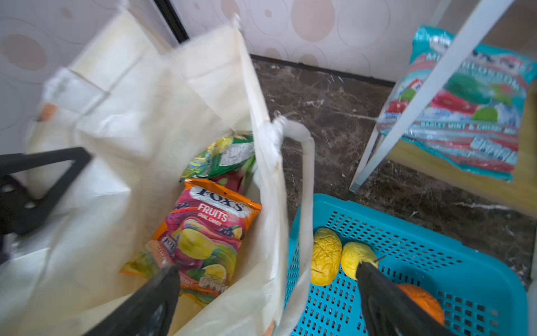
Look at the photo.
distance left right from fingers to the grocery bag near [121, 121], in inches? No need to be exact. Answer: Left by 7 inches
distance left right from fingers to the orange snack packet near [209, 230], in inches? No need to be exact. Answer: Left by 3 inches
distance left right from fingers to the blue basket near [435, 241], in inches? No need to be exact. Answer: Right by 8 inches
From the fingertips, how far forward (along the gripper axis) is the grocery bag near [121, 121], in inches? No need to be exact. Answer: 7 inches
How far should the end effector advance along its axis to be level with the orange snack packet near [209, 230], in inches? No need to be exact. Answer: 5 inches
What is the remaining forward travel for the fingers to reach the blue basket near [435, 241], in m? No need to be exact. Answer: 0.11 meters
